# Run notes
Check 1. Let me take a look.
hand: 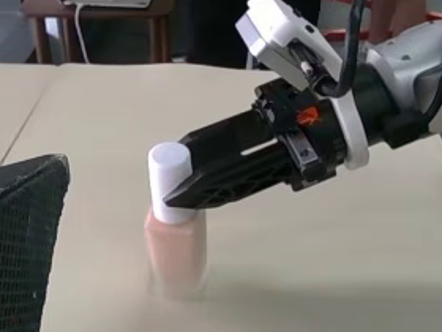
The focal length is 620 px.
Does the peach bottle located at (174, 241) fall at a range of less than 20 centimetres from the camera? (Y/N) N.
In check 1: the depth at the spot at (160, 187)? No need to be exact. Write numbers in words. Thirty-six centimetres.
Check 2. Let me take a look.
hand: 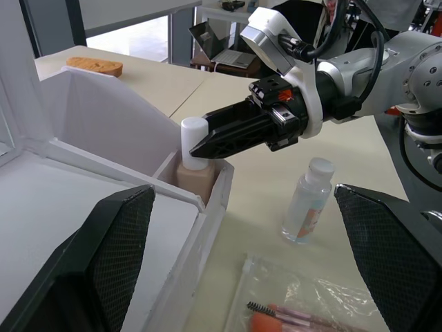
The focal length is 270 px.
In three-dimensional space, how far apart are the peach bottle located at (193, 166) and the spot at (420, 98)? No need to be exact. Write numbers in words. Twenty-two centimetres.
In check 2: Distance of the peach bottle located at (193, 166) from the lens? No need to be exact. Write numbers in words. Twenty-five centimetres.
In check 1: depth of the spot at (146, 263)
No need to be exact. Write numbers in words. Forty-three centimetres.
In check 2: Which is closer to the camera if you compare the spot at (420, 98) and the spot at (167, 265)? The spot at (167, 265).
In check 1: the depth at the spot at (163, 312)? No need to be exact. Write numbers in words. Forty centimetres.
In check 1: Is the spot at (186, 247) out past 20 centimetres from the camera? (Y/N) Y.
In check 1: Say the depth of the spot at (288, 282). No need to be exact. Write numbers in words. Forty-two centimetres.
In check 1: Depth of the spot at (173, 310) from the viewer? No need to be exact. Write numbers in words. Forty centimetres.
